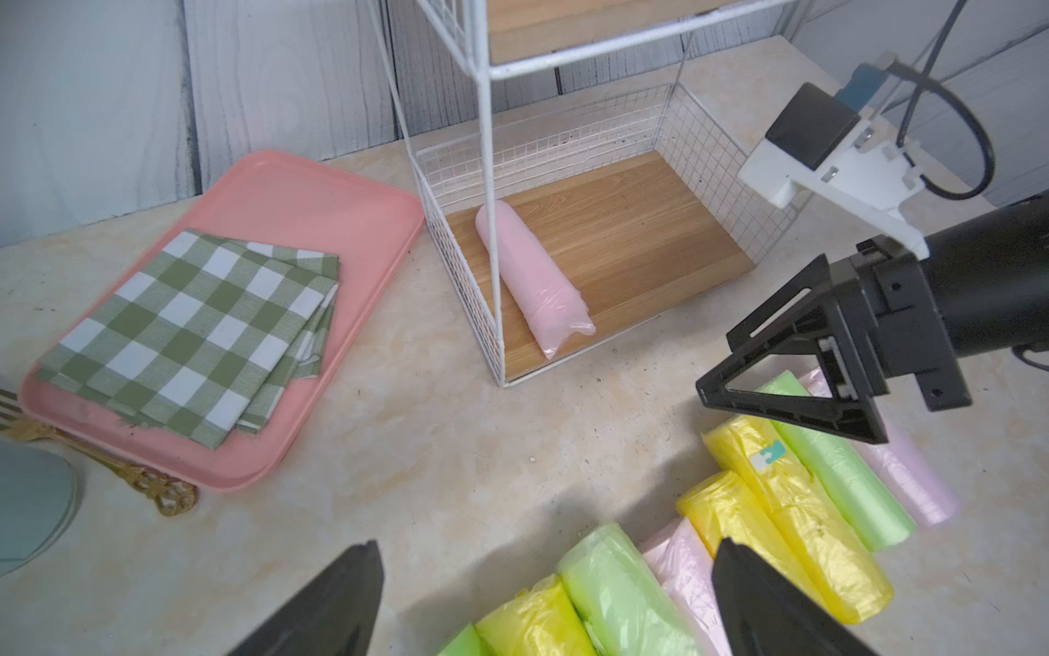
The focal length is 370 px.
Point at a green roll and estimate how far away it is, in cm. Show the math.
Position in the image: (628, 613)
Edges: (587, 631), (659, 585)
Span in the image = sqrt((659 - 587)^2 + (631 - 585)^2) = 85 px
Actual span: about 5.1 cm
Depth = focal length * actual span / span in the image = 370 * 5.1 / 85 = 22.2 cm
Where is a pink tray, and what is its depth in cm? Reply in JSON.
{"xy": [282, 199], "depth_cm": 38.5}
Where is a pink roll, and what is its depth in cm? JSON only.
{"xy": [548, 299], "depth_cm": 30.0}
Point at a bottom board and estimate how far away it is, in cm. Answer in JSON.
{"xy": [624, 228], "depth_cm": 39.3}
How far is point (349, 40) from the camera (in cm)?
37.9
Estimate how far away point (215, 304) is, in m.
0.317
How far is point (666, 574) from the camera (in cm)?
23.6
